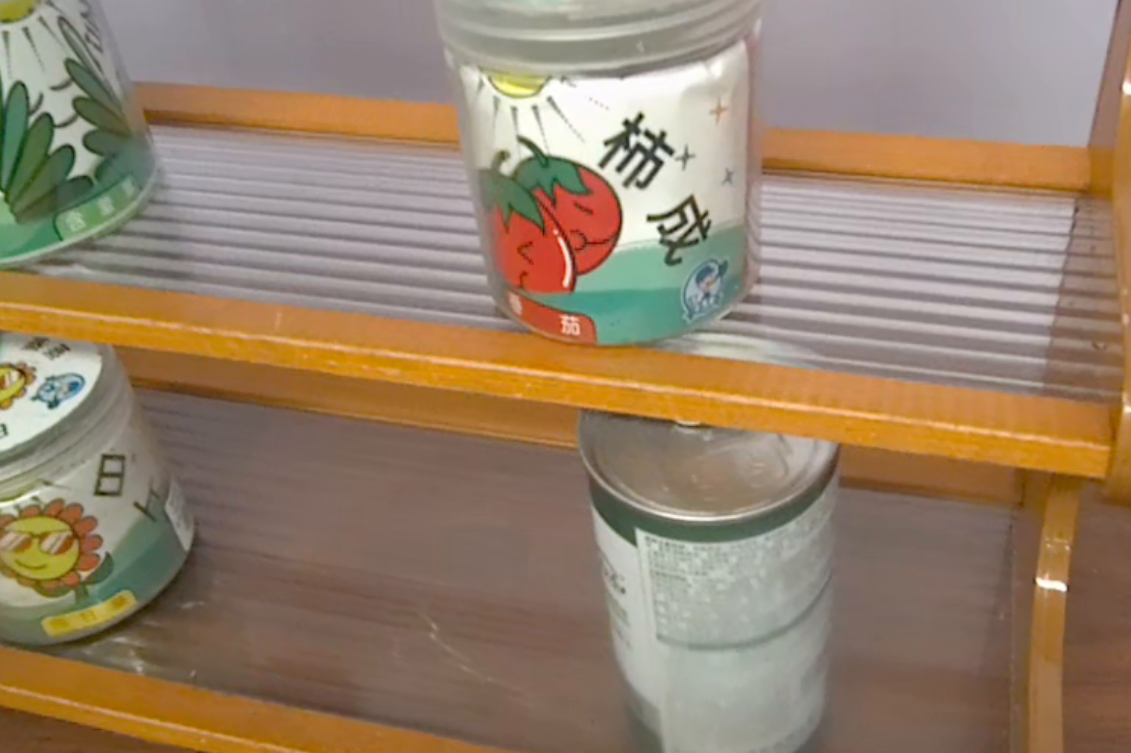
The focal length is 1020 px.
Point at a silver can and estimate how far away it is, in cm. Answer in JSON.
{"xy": [713, 602], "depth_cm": 28.6}
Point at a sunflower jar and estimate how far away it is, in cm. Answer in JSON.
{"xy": [26, 493], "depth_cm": 35.9}
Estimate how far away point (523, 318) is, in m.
0.289
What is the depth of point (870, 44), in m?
0.516
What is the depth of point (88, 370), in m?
0.374
